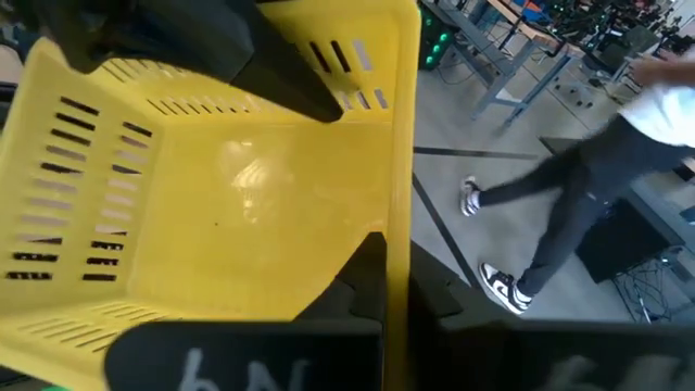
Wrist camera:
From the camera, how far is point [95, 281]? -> 20.8 centimetres.
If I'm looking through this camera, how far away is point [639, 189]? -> 239.4 centimetres.
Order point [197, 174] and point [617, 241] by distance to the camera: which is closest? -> Point [197, 174].
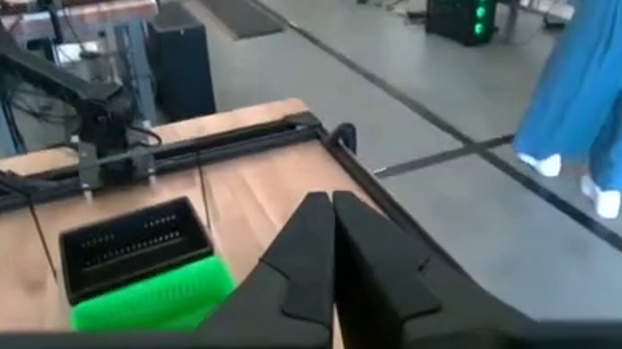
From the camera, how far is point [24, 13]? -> 174.9 centimetres.
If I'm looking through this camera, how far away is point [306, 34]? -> 425.8 centimetres.
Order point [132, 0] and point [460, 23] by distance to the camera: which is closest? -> Point [132, 0].
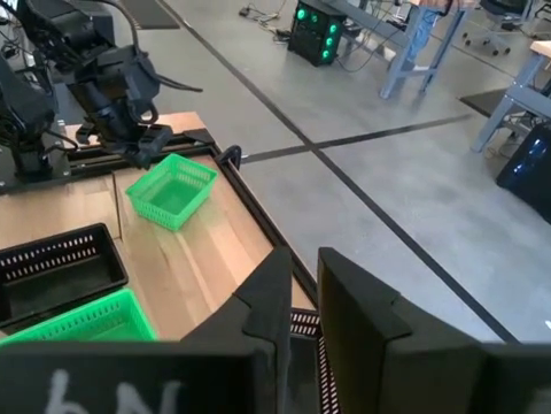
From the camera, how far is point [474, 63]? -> 482.9 centimetres.
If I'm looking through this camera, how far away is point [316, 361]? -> 56.2 centimetres.
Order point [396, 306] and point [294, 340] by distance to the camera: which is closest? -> Point [396, 306].
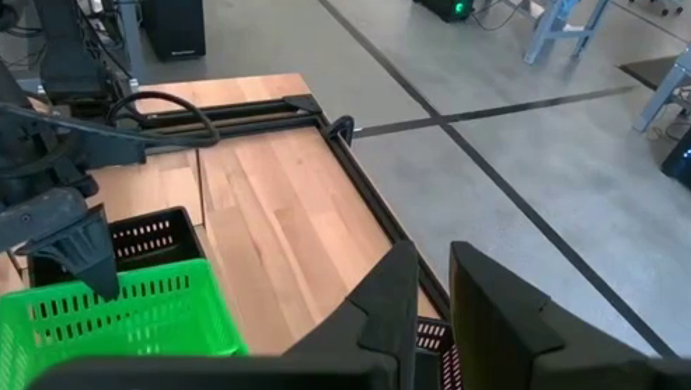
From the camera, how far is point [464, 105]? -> 280.9 centimetres.
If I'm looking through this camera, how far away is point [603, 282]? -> 190.9 centimetres.
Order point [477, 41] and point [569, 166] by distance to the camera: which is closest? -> Point [569, 166].
